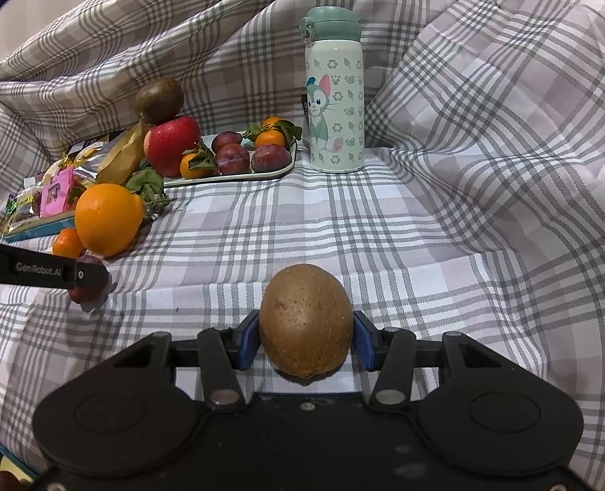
farther target (the kiwi near (306, 321), the point at (186, 256)) = point at (186, 256)
farther item, the point at (526, 214) vs the checked cloth near (416, 246) = checked cloth near (416, 246)
farther from lens, the point at (104, 201) or the point at (430, 202) = point at (430, 202)
the point at (221, 85) observed depth (centimetres) = 33
distance camera to the point at (153, 265) (centimetres) = 22
sensor-to-point at (471, 238) distance (centimetres) = 21
the kiwi near (306, 321) distance from the point at (153, 265) (centimetres) = 17
